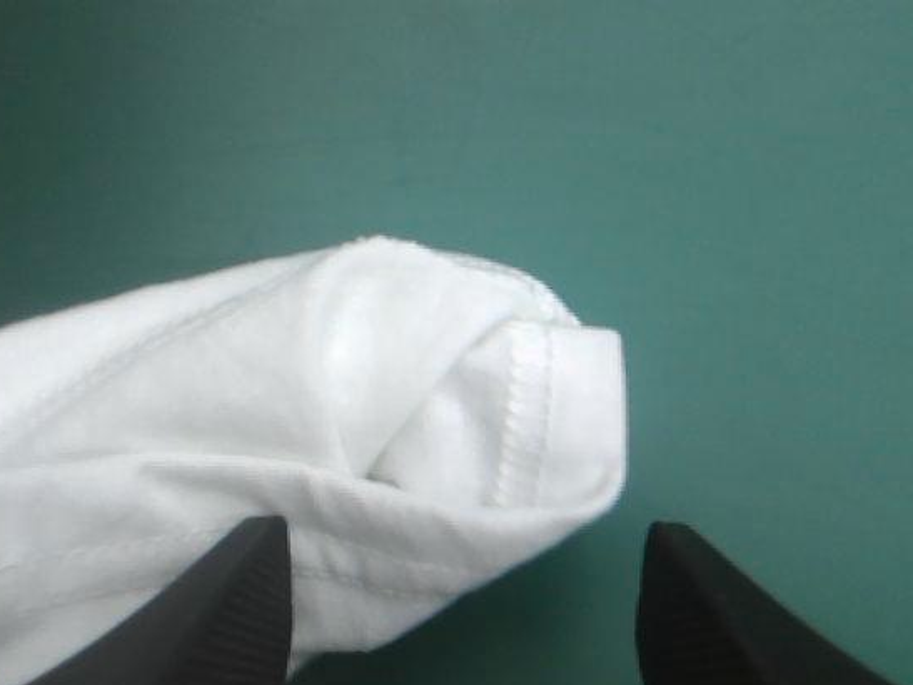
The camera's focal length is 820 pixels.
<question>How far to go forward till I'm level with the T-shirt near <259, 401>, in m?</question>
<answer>Approximately 0.015 m.</answer>
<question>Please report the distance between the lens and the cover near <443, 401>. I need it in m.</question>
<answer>Depth: 0.132 m.</answer>
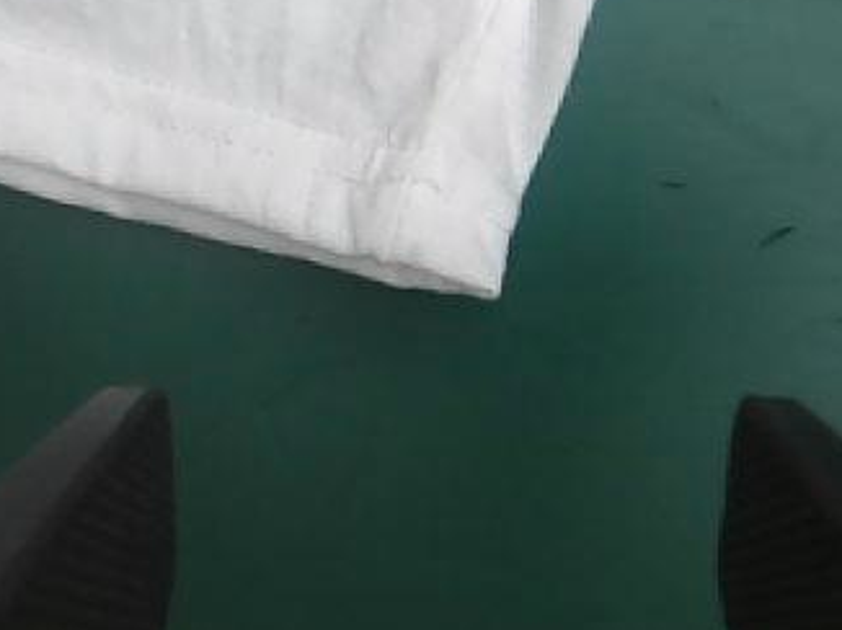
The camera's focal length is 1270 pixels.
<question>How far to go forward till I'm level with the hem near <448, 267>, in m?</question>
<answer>Approximately 0.076 m.</answer>
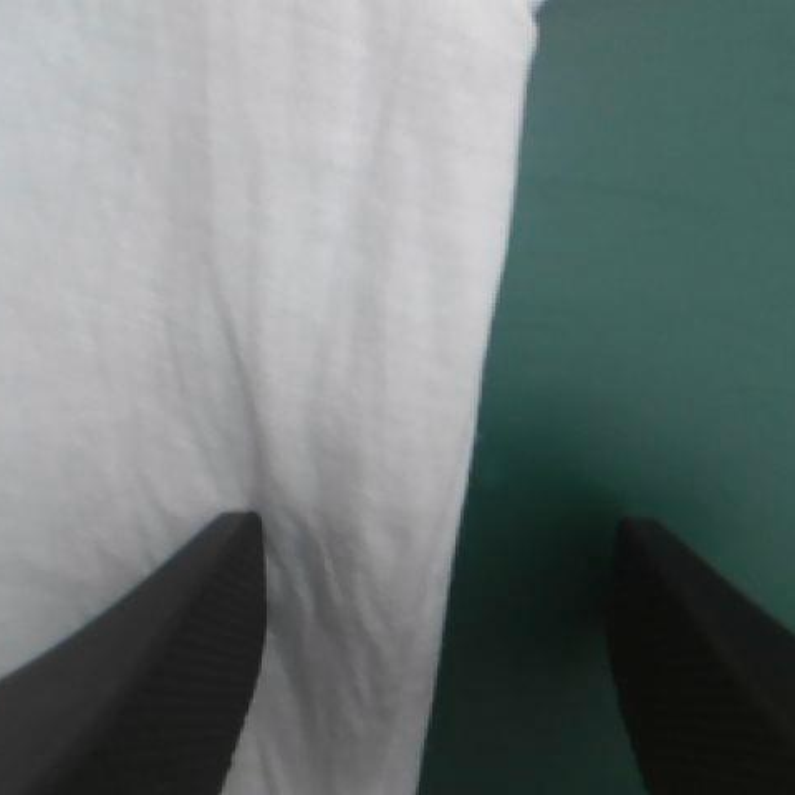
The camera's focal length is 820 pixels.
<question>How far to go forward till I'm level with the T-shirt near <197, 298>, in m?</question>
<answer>Approximately 0.009 m.</answer>
